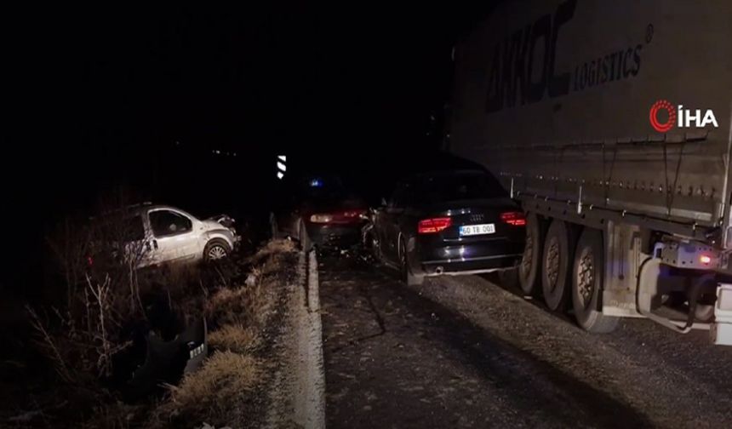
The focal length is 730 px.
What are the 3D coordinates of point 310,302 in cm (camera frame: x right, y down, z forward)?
(-73, 116, 963)

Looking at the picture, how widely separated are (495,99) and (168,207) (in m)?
6.39

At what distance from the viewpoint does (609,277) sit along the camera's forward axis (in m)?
7.27

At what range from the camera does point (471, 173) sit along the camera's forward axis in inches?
421

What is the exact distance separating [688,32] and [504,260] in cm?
434

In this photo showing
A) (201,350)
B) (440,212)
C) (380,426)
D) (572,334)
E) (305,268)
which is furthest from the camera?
(305,268)

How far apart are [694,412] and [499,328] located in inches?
108

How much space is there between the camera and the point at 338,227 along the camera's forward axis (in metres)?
14.6

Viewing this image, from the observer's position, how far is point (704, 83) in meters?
5.77

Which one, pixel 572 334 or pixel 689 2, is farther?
pixel 572 334

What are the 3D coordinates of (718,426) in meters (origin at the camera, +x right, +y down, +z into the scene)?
(2.49, 1.50, 5.17)

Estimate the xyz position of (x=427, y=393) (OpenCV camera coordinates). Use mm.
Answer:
(495, 1437, 5871)

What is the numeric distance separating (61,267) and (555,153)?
628 cm

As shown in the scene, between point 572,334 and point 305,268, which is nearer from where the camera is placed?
point 572,334

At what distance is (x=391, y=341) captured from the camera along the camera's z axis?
7.49 metres

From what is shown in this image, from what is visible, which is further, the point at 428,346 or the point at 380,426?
the point at 428,346

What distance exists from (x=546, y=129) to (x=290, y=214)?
8253mm

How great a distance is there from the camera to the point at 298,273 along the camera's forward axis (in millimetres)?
12141

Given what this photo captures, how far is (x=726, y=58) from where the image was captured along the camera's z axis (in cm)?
554

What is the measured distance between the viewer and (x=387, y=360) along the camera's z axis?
6809mm

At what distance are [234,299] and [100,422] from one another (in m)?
4.10

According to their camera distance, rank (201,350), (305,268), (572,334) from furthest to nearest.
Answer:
(305,268) > (572,334) > (201,350)

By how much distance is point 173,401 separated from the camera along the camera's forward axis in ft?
18.3
